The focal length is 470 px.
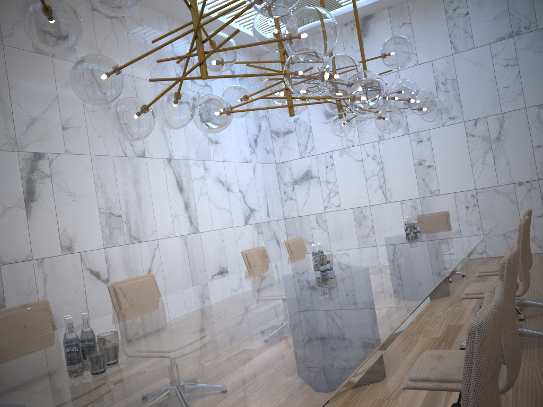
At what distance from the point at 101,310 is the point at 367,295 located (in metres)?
4.60

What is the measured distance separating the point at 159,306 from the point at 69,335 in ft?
4.73

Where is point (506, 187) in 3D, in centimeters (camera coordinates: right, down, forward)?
(414, -28, 827)

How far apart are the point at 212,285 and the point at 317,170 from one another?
6.56 meters

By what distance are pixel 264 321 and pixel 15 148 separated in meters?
4.47

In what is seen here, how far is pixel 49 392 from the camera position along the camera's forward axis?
1.56 meters

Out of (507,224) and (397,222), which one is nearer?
(507,224)

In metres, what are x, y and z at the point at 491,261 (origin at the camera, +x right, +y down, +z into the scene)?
(3.75, 0.99, 7.99)

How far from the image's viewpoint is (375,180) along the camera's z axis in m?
9.44

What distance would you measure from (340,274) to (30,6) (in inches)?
95.5

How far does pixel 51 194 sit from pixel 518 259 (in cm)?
518

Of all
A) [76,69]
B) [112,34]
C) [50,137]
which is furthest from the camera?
[112,34]

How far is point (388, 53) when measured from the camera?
13.4 feet

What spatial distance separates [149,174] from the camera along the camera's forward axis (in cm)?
712

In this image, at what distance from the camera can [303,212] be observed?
1027cm

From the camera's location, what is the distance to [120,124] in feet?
9.44

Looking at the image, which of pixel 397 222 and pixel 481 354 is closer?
pixel 481 354

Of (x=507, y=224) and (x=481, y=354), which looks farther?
(x=507, y=224)

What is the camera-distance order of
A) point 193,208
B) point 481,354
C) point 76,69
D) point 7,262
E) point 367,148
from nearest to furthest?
point 481,354
point 76,69
point 7,262
point 193,208
point 367,148

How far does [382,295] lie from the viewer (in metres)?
2.31

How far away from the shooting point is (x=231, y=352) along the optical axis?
1714mm

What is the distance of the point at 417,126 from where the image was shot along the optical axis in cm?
898

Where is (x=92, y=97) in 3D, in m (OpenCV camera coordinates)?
(-0.97, -0.58, 2.56)
